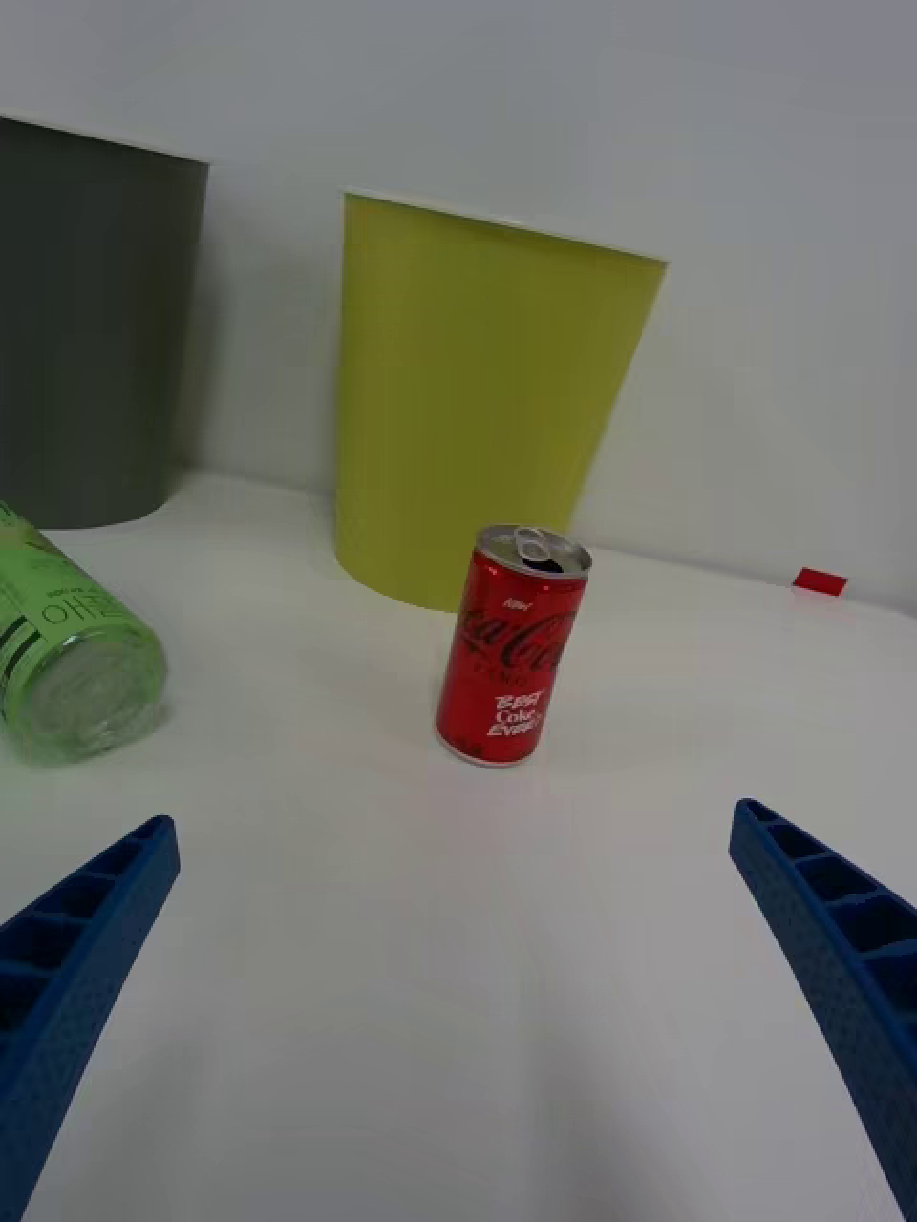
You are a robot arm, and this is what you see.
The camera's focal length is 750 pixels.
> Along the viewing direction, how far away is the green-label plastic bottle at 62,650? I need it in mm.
About 276 mm.
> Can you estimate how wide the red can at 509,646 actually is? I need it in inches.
Somewhere near 2.0 in.
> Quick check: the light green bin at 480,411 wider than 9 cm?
yep
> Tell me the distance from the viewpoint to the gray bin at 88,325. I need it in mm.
The depth is 428 mm.
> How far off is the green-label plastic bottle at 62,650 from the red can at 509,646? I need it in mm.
roughly 175 mm
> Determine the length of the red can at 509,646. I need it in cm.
My estimate is 11.2 cm.
